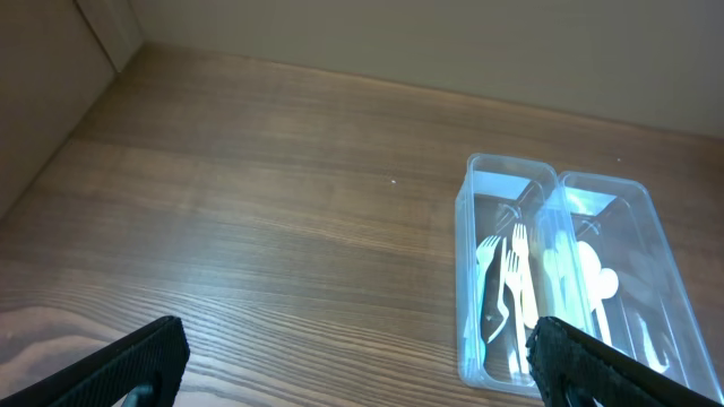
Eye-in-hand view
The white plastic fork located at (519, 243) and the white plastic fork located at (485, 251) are 5.8 centimetres apart.
